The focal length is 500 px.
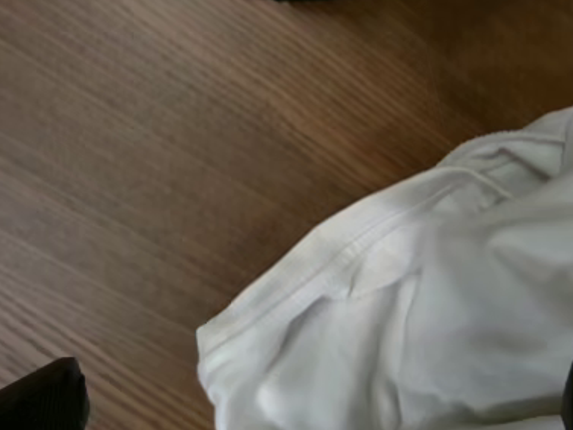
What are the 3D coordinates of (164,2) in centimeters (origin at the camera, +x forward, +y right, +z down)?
(19.0, -4.6, -8.0)

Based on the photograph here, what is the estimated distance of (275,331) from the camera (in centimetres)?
20.0

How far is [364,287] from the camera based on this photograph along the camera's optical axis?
0.643 feet

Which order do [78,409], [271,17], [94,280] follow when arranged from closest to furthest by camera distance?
1. [78,409]
2. [271,17]
3. [94,280]

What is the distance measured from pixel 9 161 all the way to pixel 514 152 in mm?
200

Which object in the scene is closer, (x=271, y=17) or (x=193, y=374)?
(x=271, y=17)

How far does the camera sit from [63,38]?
0.195 m

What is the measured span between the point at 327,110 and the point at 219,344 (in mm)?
103

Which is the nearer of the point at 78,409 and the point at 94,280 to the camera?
the point at 78,409

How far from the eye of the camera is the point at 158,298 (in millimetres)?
213

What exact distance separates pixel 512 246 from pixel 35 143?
0.192 meters

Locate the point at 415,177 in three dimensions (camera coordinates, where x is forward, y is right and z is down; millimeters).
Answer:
(184, 49, -14)

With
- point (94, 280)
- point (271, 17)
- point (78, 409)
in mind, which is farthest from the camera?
point (94, 280)

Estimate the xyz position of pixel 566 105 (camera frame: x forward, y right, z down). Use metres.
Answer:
(0.184, 0.110, -0.043)

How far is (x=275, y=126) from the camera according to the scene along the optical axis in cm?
19.5

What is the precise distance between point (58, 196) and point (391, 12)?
0.151 m

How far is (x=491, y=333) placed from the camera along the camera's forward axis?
0.187 metres

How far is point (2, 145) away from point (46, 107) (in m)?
0.024

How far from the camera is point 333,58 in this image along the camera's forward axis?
0.618 ft

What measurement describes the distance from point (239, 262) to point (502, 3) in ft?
0.474

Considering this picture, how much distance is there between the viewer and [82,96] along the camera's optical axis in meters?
0.199

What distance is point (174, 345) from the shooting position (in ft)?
0.712

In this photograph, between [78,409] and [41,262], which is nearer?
[78,409]
